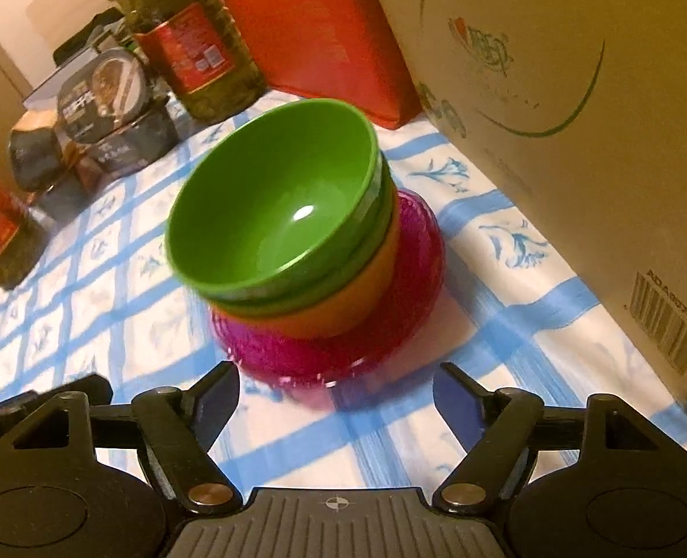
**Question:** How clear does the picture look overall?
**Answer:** The picture is fairly bright and readable, but it looks somewhat soft and grainy.

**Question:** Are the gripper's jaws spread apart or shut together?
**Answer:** The gripper is open, with its two fingers spread wide apart.

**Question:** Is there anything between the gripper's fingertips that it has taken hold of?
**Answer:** No, the gripper isn't holding anything.

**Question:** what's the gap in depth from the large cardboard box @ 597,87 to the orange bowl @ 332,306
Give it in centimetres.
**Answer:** 10 cm.

